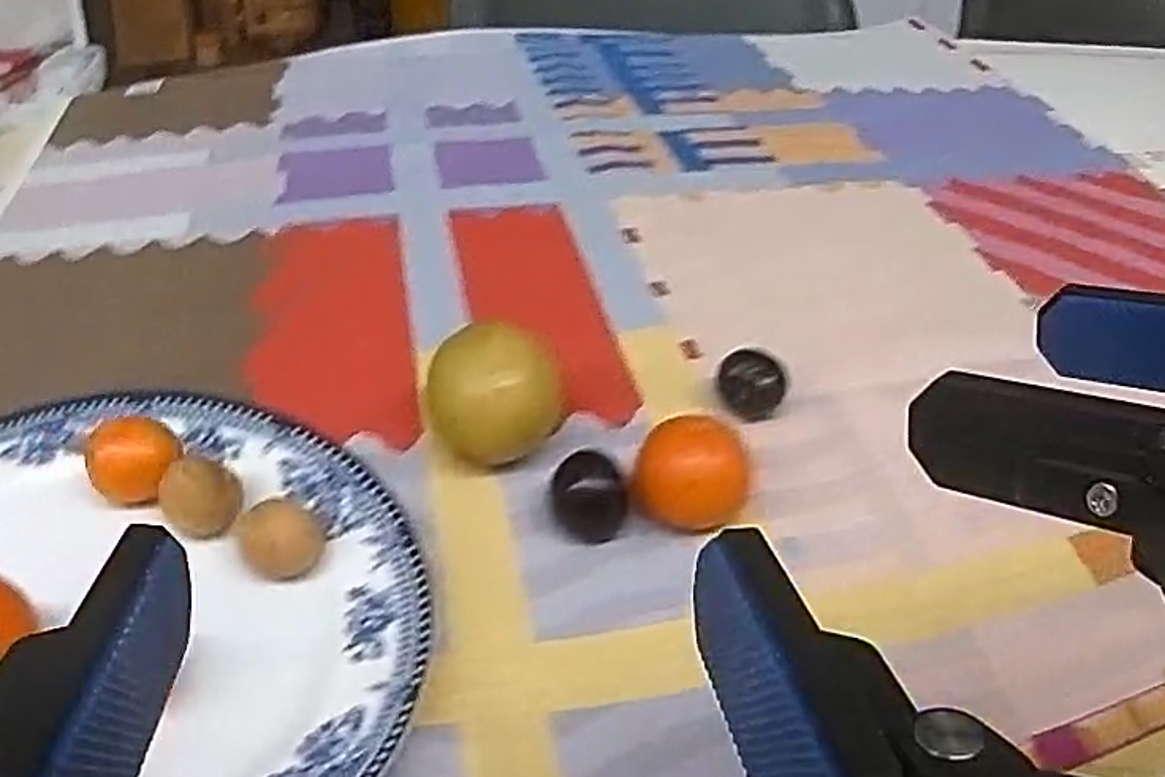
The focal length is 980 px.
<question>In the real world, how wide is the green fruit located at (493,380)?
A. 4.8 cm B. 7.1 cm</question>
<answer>A. 4.8 cm</answer>
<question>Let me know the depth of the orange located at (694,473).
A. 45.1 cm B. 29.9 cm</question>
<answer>B. 29.9 cm</answer>
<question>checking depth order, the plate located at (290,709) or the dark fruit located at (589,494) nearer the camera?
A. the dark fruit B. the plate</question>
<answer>B. the plate</answer>
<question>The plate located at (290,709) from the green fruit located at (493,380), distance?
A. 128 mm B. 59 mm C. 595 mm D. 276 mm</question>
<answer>A. 128 mm</answer>
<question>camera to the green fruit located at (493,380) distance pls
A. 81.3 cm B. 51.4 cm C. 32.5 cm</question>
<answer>C. 32.5 cm</answer>
